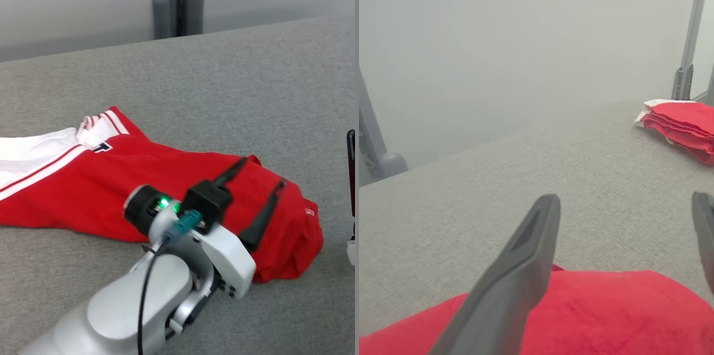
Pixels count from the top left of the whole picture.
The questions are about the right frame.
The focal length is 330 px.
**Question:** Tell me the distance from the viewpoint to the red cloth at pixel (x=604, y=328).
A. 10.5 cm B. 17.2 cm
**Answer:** B.

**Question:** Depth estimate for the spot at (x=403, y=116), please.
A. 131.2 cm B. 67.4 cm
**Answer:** B.

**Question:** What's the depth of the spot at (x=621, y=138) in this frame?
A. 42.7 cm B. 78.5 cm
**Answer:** A.

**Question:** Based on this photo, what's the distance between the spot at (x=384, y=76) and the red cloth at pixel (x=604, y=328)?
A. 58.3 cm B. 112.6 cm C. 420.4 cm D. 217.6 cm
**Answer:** A.

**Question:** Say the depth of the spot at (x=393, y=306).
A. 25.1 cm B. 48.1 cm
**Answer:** A.

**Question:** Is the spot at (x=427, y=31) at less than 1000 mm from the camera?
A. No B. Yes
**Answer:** B.

